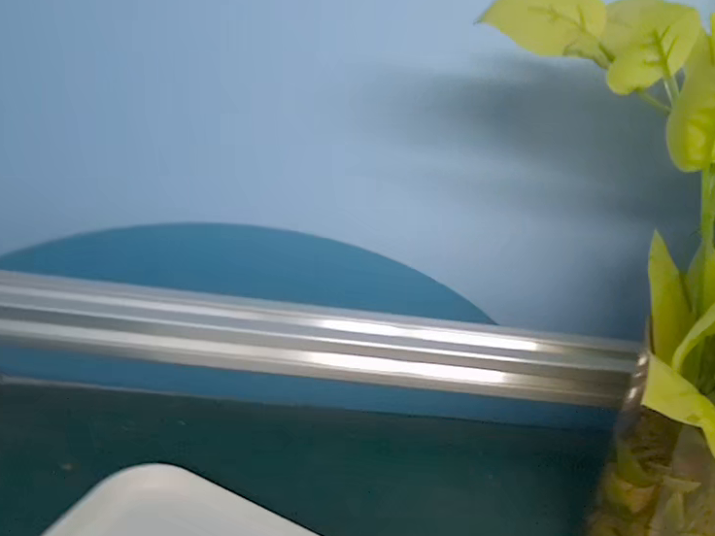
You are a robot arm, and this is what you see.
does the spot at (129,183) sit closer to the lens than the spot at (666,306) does No
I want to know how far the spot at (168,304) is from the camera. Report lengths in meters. About 0.406 meters from the camera.
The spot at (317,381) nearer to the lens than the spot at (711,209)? No
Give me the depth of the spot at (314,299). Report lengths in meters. Around 0.423 meters.
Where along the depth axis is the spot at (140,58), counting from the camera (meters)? Depth: 0.369 meters.
